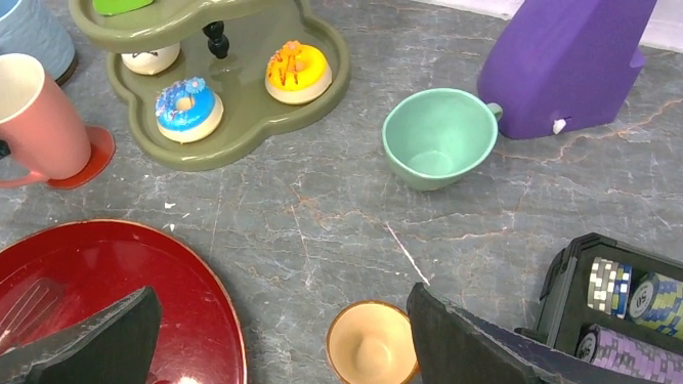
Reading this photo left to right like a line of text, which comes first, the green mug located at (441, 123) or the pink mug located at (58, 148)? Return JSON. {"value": "the pink mug"}
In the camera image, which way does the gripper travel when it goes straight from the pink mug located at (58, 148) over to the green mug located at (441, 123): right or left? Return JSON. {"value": "right"}
